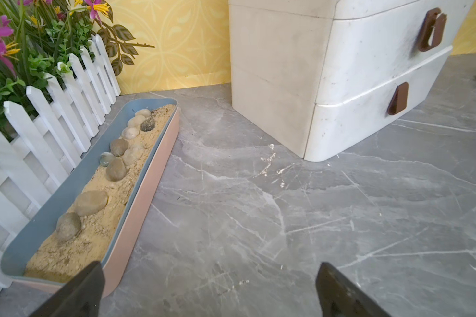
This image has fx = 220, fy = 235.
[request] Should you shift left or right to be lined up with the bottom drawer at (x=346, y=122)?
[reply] right
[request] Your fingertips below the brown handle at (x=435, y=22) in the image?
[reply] yes
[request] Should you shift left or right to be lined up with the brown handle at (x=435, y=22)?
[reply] right
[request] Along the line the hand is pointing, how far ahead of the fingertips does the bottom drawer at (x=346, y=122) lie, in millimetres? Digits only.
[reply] 180
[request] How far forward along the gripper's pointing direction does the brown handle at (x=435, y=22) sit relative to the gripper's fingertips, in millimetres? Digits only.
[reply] 198
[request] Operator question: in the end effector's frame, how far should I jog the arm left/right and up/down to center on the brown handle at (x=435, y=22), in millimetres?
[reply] 240 to the right and 98 up
